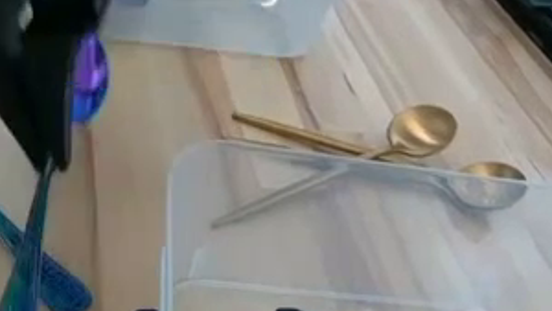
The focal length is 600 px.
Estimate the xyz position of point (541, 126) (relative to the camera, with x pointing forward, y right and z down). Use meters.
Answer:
(0.473, 0.187, -0.019)

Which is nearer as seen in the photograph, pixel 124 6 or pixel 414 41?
pixel 124 6

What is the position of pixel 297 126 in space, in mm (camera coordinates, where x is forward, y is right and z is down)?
(392, 12, -18)

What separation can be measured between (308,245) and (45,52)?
16.6 cm

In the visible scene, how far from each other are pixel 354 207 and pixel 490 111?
0.555ft

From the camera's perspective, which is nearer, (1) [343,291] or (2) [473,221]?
(1) [343,291]

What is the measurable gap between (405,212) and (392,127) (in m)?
0.065

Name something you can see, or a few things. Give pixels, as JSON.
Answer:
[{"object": "purple bowl", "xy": [83, 74]}]

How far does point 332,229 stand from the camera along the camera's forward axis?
0.333m

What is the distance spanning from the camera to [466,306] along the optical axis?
32.2cm

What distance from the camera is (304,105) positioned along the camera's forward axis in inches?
16.11

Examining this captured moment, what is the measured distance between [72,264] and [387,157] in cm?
21.1

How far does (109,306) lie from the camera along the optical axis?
0.254 meters

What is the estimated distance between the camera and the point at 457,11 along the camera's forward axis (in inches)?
22.76

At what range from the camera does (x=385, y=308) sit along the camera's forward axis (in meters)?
0.304

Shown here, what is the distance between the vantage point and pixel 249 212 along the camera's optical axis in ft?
1.063

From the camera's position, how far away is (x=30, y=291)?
0.243 meters
